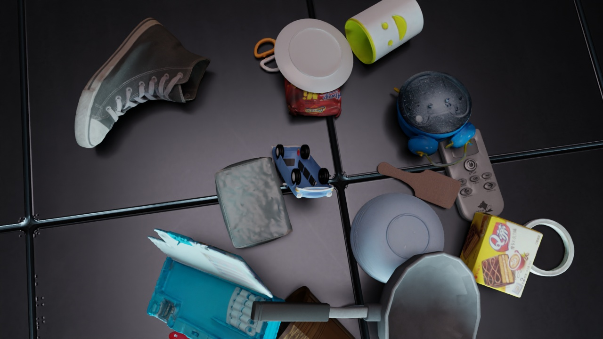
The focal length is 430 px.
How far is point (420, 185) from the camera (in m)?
0.711
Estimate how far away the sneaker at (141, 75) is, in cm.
68.8
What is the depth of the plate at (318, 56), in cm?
71.0
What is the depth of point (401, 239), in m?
0.634
